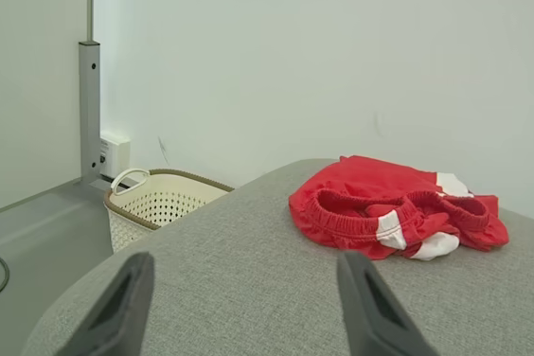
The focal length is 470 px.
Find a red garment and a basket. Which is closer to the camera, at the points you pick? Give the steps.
Red garment: pixel (380, 213), depth ≈ 38.9 cm
Basket: pixel (174, 192), depth ≈ 96.0 cm
Comparison: 38.9 < 96.0
Closer to the camera: red garment
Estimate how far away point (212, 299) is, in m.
0.330
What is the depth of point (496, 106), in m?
0.651
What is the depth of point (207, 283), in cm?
34.6
